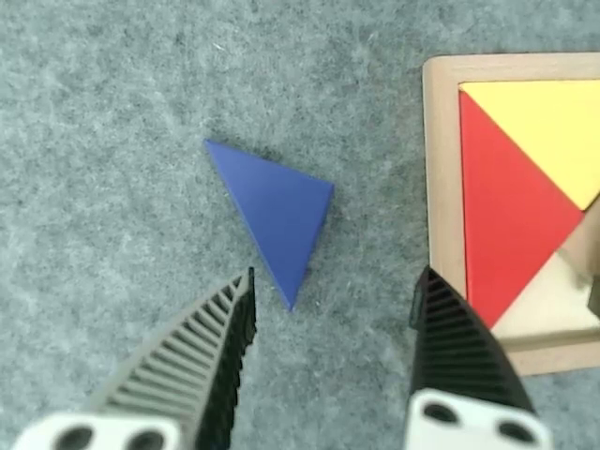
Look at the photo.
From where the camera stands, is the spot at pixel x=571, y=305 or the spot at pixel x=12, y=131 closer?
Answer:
the spot at pixel x=12, y=131
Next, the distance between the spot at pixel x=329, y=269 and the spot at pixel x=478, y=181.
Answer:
0.064 metres
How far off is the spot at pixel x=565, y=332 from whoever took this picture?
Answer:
0.170 metres
